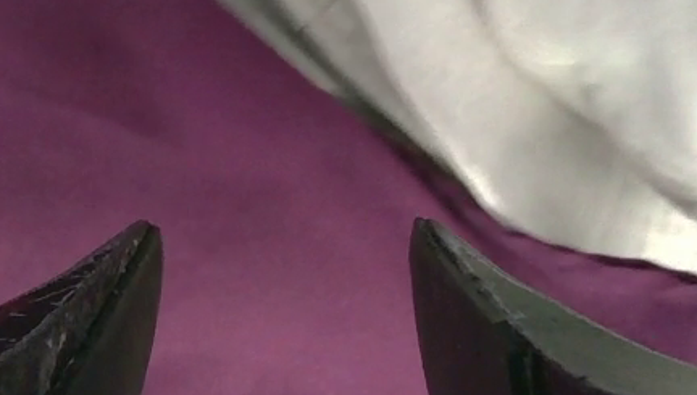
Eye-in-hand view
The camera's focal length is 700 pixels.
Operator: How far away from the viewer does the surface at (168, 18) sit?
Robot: 0.153 metres from the camera.
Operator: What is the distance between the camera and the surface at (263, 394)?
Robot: Maybe 0.207 metres.
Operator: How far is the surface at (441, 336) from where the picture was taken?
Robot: The camera is 0.122 metres from the surface at (441, 336).
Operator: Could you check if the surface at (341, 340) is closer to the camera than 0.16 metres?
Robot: no
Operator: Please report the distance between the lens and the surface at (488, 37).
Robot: Roughly 0.174 metres.
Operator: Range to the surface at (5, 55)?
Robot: Looks like 0.146 metres.
